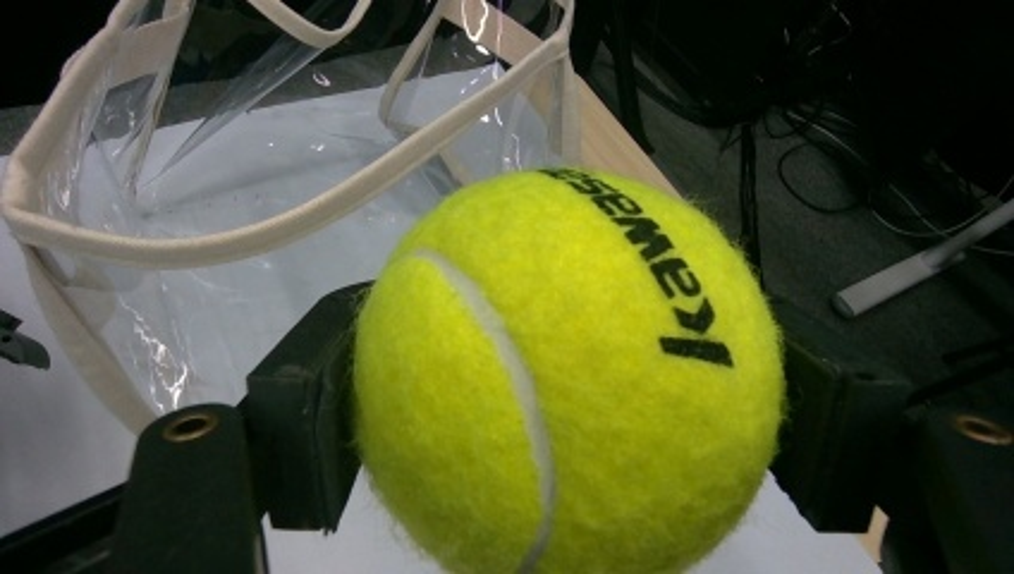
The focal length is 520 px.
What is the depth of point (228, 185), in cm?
39.7
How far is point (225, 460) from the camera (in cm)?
5.9
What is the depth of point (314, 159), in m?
0.425
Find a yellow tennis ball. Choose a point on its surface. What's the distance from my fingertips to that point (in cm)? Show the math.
Where the fingertips would meet: pixel (547, 316), depth: about 11.2 cm
Yellow tennis ball: pixel (567, 371), depth: about 5.8 cm
Ahead = object depth - fingertip depth = 5.8 - 11.2 = -5.4 cm
Right of the fingertips: about -0.2 cm
Down from the fingertips: about 0.3 cm
Total distance = sqrt(ahead^2 + right^2 + down^2) = sqrt((-5.4)^2 + (-0.2)^2 + 0.3^2) = 5.4 cm
